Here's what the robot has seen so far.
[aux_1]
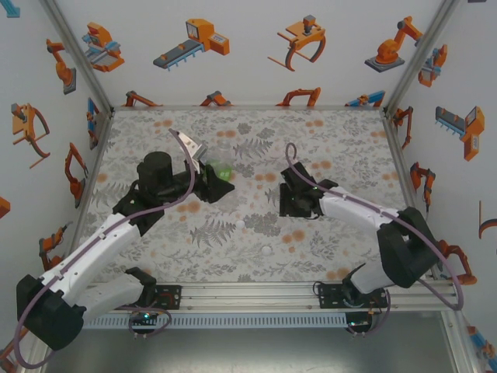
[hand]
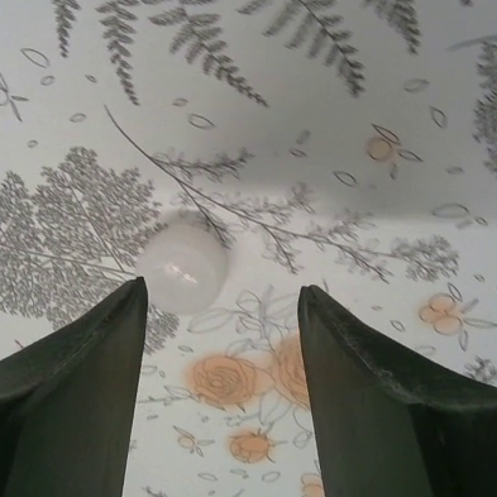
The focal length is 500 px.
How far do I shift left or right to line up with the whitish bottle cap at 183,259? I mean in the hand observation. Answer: left by 1.5 cm
